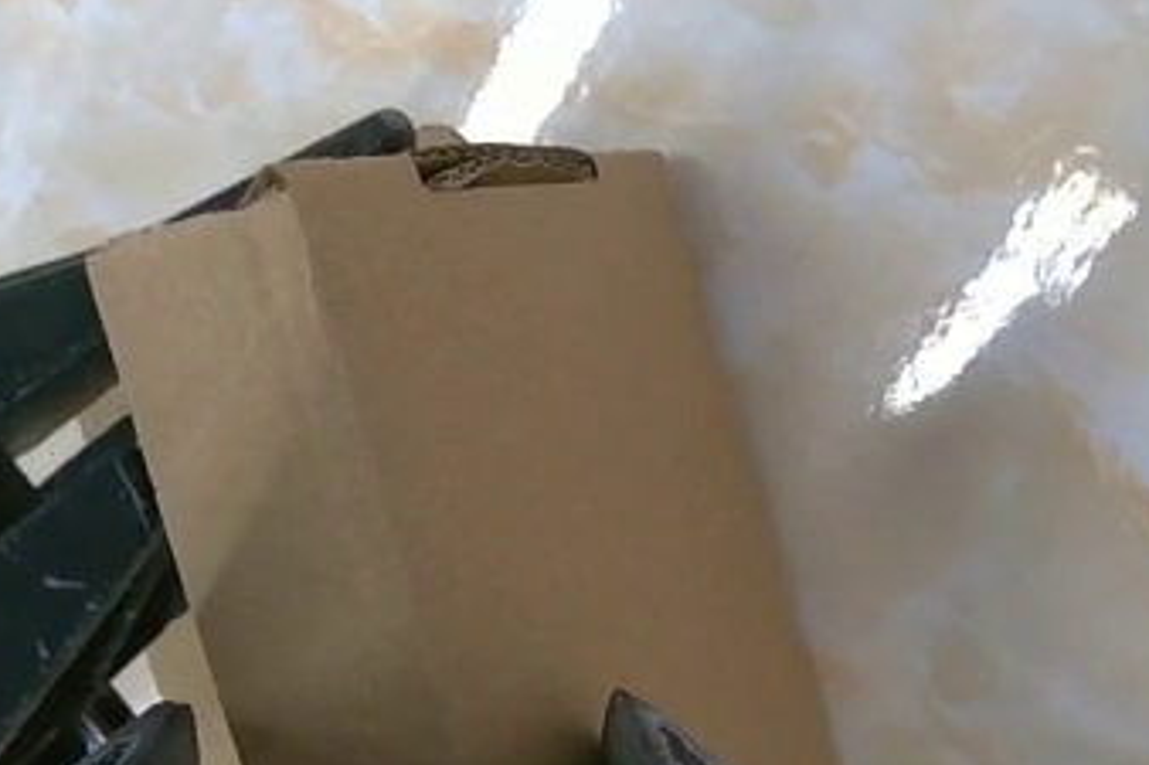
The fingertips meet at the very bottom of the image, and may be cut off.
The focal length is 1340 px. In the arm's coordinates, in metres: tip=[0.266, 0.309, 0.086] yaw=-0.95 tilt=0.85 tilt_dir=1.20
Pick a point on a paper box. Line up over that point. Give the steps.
Paper box: at (430, 392)
Spot straight below the gripper: (401, 729)
Offset right in the picture ≈ 0.005 m
Offset up in the picture ≈ 0.038 m
Picture right, in the arm's axes = (cos(yaw), sin(yaw)) = (cos(-0.95), sin(-0.95)) = (0.582, -0.813)
Picture up, in the arm's axes = (-sin(yaw), cos(yaw)) = (0.813, 0.582)
Move = offset right · picture right + offset up · picture up = 0.005 · (0.582, -0.813) + 0.038 · (0.813, 0.582) = (0.034, 0.018) m
Goal = tip + move = (0.266, 0.309) + (0.034, 0.018) = (0.300, 0.327) m
Distance to move = √(0.034² + 0.018²) = 0.038 m
Already lined up (within 0.02 m)? 0.038 ≥ 0.02, so no
